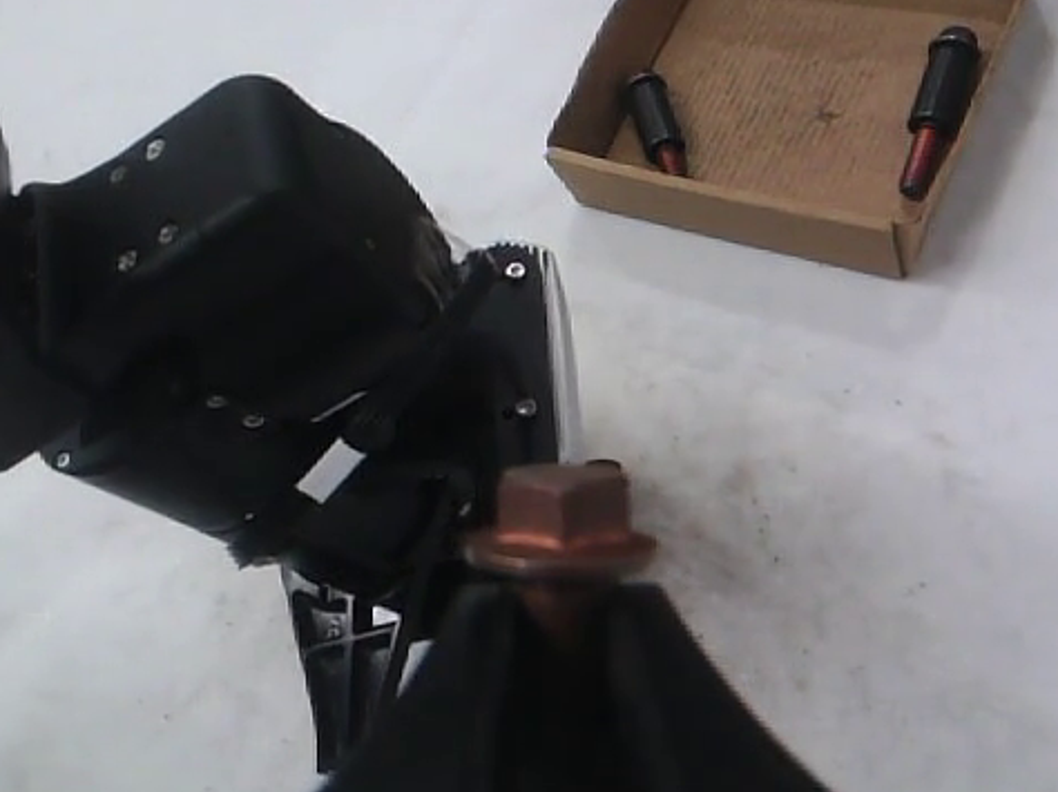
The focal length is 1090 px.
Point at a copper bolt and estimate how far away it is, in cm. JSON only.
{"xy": [554, 523], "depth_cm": 10.9}
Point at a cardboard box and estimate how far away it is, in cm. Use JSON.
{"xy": [739, 210], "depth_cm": 42.4}
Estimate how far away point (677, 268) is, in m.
0.458
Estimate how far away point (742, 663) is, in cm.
37.9
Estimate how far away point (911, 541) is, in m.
0.377
